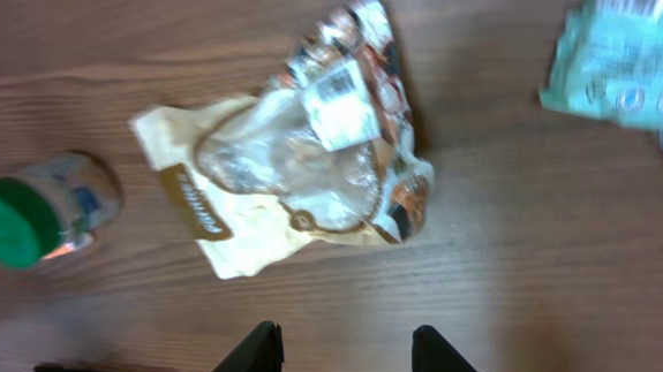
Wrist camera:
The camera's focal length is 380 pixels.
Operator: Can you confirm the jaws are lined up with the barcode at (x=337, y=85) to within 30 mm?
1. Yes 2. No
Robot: 2.
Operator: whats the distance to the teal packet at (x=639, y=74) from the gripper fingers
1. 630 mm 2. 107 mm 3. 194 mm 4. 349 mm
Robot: 3.
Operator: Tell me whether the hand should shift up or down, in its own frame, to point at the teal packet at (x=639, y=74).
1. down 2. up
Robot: 2.
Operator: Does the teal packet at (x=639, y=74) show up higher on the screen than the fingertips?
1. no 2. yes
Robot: 2.
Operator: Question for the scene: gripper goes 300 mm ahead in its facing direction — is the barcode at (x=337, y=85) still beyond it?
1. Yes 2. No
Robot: 2.
